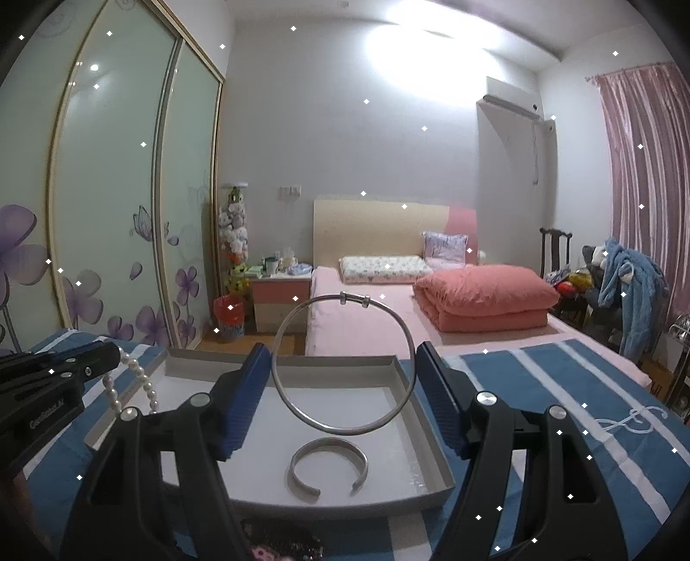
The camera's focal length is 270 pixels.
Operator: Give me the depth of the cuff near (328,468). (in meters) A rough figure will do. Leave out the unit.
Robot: 0.19
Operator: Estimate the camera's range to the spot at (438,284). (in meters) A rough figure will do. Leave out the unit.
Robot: 1.21
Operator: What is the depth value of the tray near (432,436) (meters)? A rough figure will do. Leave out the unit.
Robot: 0.20
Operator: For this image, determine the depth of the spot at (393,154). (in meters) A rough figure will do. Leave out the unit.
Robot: 2.06
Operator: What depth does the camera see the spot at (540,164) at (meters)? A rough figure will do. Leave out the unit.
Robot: 2.14
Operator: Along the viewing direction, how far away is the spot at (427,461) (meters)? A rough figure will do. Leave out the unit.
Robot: 0.19
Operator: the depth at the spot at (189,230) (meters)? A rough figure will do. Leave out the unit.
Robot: 1.65
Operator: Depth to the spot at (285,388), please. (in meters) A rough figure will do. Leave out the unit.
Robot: 0.30
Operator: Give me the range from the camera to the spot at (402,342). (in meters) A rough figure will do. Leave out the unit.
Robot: 1.05
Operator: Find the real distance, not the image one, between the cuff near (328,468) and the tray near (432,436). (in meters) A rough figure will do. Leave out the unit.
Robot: 0.10
